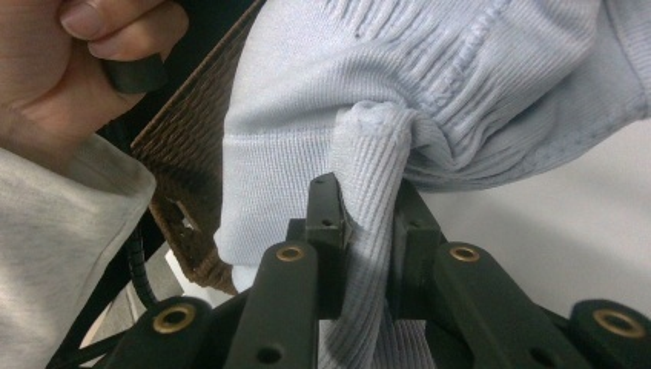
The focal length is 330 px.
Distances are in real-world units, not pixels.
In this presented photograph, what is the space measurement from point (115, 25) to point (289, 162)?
87 mm

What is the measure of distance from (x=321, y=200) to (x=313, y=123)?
0.035 m

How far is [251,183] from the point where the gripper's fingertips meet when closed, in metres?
0.041

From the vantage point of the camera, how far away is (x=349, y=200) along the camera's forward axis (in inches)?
3.54

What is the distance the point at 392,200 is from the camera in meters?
0.088

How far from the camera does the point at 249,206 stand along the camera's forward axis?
0.429 feet

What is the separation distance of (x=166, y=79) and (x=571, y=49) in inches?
6.25

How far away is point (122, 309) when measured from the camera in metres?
1.418

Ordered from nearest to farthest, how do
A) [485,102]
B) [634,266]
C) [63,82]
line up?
1. [485,102]
2. [63,82]
3. [634,266]

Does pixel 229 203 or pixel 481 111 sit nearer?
pixel 481 111

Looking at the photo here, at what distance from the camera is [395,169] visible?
0.089 m

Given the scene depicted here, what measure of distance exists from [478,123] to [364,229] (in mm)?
51

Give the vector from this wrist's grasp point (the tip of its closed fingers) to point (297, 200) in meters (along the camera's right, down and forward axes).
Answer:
(-0.019, -0.001, 0.010)

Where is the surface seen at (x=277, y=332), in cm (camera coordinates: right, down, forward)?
(-0.8, 2.4, 5.3)

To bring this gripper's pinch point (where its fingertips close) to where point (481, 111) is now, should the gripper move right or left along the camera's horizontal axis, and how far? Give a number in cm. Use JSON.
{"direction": "right", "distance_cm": 3.8}

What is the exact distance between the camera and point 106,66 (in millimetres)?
149

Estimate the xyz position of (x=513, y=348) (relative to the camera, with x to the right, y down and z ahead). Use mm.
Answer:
(28, 24, 49)

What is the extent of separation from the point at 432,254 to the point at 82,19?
0.146 meters

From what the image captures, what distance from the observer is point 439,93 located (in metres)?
0.101

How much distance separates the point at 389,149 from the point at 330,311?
4.4 centimetres

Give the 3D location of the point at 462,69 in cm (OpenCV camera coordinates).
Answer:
(4.1, -3.4, 9.9)

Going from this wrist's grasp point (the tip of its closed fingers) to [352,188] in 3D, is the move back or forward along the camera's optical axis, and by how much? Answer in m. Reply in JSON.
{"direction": "back", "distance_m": 0.023}

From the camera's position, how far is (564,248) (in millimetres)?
229

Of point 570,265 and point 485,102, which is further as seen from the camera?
point 570,265

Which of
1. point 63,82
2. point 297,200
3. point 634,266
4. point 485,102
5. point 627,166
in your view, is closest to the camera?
point 485,102

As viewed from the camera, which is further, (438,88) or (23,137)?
(23,137)

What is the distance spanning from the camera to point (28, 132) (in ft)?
0.481
